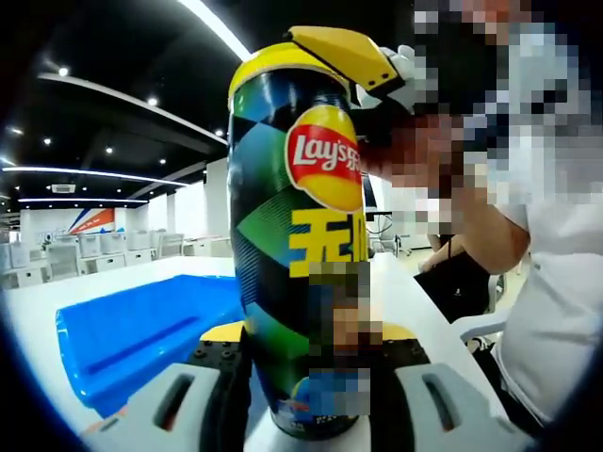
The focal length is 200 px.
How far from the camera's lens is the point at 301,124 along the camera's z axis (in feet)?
0.223

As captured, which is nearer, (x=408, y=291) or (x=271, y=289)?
(x=271, y=289)

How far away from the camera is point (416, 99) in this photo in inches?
3.57

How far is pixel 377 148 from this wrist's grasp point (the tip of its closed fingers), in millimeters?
137

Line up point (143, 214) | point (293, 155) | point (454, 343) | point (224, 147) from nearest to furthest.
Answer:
point (293, 155) → point (454, 343) → point (224, 147) → point (143, 214)

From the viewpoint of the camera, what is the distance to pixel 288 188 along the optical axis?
0.068 m

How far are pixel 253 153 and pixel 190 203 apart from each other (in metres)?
5.838

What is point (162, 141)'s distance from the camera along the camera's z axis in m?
2.839

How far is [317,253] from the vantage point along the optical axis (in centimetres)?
7.0

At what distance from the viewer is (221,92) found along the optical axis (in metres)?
2.134

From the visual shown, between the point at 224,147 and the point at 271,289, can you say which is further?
the point at 224,147

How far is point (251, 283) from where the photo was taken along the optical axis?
0.074 metres

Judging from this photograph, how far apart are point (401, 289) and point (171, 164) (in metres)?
5.305

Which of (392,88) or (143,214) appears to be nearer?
(392,88)

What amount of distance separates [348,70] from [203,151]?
4.545 m

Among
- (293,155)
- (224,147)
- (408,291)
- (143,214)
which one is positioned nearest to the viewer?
(293,155)

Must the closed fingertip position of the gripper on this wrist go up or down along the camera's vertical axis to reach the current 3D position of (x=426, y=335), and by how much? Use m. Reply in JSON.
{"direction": "down", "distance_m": 0.071}

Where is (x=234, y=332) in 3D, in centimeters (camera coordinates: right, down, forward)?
(-3.7, 5.2, 8.6)

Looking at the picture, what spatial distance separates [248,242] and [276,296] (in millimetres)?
23

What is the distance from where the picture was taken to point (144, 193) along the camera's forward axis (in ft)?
16.208

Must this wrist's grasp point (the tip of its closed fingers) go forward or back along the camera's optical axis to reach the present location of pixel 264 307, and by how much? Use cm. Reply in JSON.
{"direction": "back", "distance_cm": 5.2}

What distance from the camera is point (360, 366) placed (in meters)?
0.067

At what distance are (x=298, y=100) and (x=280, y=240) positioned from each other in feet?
0.183

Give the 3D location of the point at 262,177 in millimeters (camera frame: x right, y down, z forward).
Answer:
(-17, -19, 69)

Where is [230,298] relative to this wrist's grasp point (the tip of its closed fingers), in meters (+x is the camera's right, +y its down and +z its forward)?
(-0.099, 0.038, 0.111)

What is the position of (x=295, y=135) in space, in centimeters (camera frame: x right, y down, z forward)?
(-0.5, -3.5, 6.8)

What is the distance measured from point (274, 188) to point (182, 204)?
6132 mm
